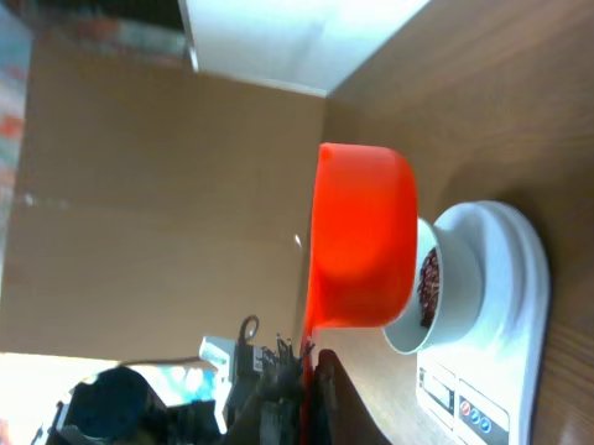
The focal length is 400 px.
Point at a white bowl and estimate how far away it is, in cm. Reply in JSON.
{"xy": [407, 335], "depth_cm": 38.1}
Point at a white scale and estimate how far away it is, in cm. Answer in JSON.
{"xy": [479, 371], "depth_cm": 33.9}
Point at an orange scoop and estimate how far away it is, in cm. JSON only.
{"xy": [363, 224], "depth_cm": 9.9}
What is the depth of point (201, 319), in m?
1.083
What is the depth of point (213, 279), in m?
1.089
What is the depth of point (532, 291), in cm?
29.7
